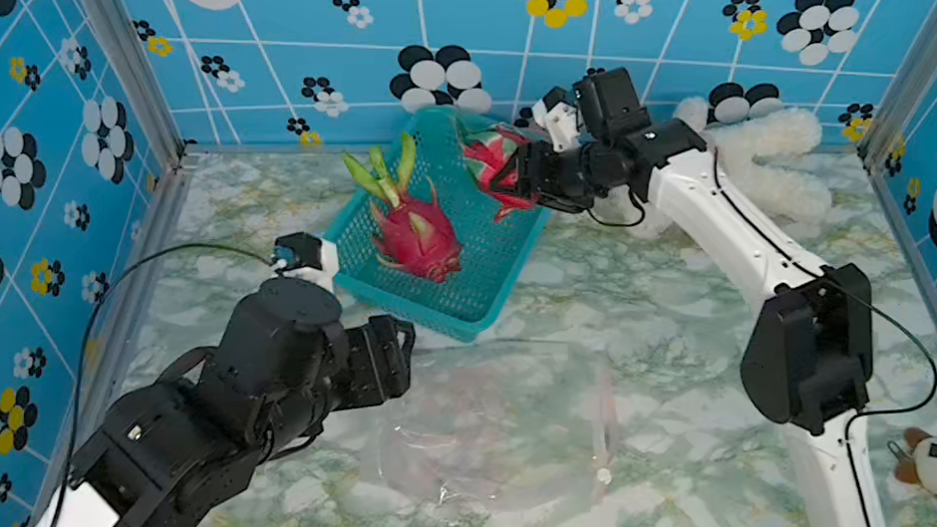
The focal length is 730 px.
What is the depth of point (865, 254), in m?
1.098
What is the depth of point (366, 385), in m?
0.582
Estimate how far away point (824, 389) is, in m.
0.610
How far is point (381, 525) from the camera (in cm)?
85.1
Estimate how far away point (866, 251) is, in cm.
110.2
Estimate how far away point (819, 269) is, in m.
0.608
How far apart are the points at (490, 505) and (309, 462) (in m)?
0.231
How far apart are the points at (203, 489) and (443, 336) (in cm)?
57.6
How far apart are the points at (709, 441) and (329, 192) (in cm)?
66.9
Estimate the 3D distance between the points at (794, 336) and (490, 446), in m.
0.444
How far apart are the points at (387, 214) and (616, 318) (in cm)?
35.1
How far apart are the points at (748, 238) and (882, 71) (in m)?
0.679
